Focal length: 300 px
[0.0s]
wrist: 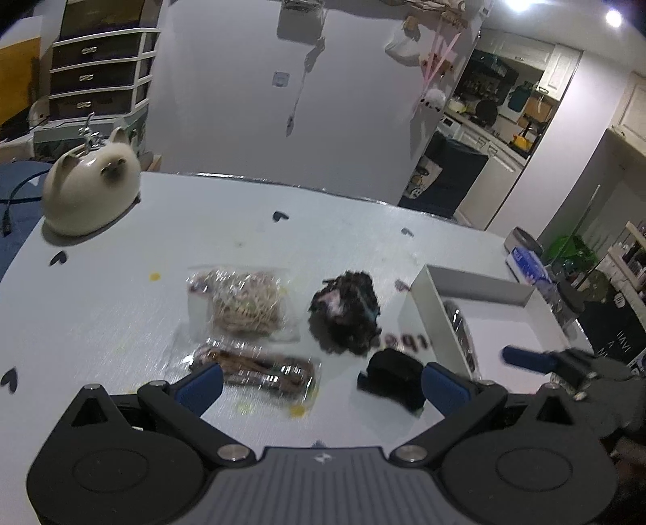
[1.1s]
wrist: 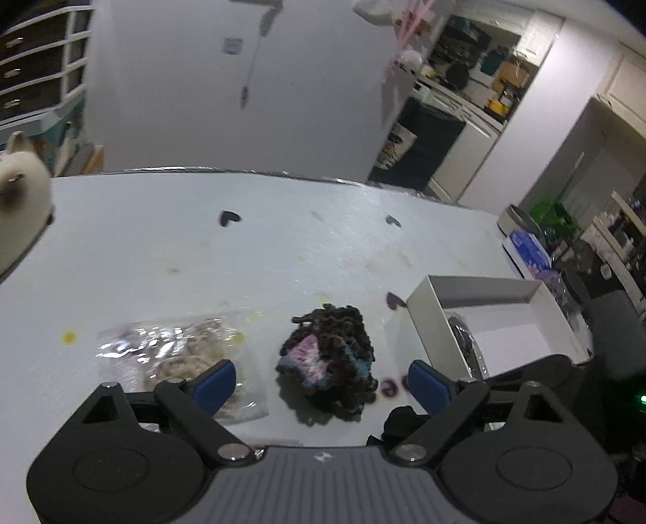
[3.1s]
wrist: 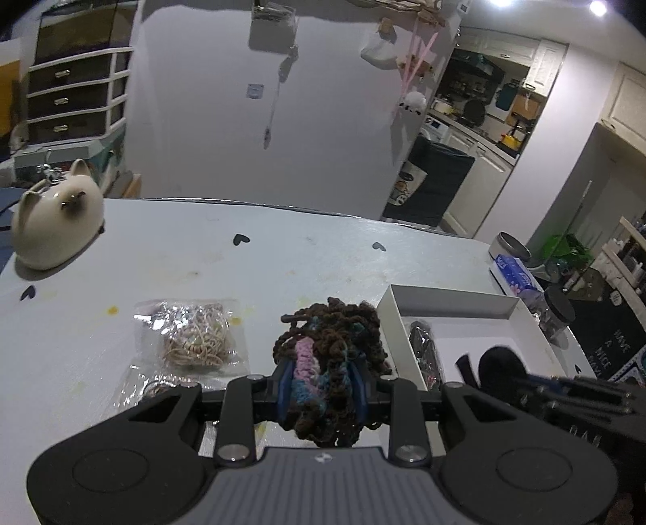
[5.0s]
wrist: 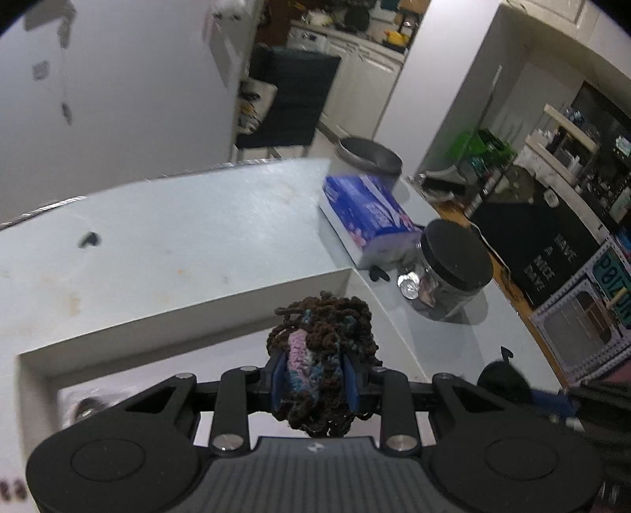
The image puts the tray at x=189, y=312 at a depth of 8.5 in.
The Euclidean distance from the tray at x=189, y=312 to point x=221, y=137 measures 38.1 in.
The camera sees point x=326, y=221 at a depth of 15.2 in.
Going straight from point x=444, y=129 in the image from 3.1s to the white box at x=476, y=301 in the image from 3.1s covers 101.0 in.
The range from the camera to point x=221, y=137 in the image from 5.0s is 37.4 in.
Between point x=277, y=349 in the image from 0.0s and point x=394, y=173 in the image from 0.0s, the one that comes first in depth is point x=277, y=349 in the image from 0.0s.
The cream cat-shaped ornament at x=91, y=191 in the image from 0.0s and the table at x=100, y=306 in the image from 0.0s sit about 6.4 in from each other.
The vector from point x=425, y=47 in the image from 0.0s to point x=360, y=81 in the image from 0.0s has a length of 12.0 in.
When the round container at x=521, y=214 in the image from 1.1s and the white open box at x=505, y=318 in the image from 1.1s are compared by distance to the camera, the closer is the white open box.
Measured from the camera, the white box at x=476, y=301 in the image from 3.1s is 18.9 in away.
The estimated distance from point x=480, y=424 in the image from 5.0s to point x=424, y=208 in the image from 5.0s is 18.8 in.
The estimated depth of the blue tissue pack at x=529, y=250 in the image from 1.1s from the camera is 20.2 in.
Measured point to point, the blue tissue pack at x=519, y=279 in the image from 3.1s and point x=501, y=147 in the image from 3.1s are 72.9 in apart.
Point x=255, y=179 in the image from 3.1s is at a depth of 44.1 in.
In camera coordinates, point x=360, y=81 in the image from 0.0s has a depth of 35.8 in.
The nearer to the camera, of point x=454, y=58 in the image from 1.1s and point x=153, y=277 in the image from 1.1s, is point x=153, y=277 in the image from 1.1s.
